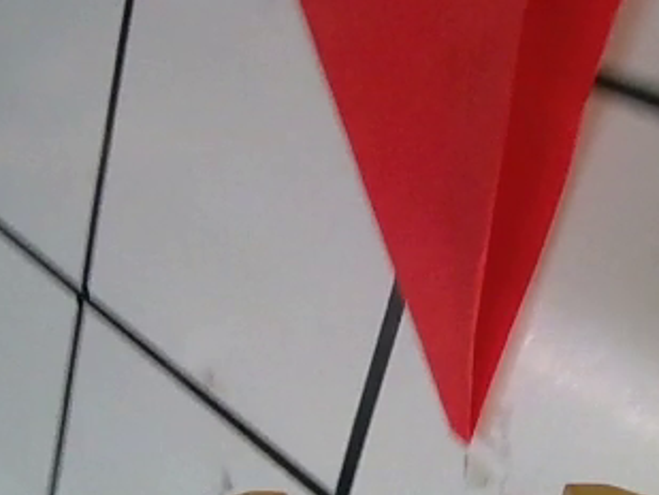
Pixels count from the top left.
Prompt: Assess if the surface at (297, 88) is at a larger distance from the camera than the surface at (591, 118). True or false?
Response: true

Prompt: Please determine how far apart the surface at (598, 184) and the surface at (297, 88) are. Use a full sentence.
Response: Measured in 3D, the distance from the surface at (598, 184) to the surface at (297, 88) is 2.7 in.

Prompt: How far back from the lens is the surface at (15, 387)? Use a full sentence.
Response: Looking through the camera, the surface at (15, 387) is about 10.6 in away.

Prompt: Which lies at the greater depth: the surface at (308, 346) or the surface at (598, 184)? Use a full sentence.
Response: Between the surface at (308, 346) and the surface at (598, 184), the greater distance from the camera belongs to the surface at (308, 346).

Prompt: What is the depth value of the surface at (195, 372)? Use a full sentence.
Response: From the lens, the surface at (195, 372) is about 8.2 in away.

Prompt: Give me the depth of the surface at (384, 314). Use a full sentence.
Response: The z-distance from the camera to the surface at (384, 314) is 6.4 in.

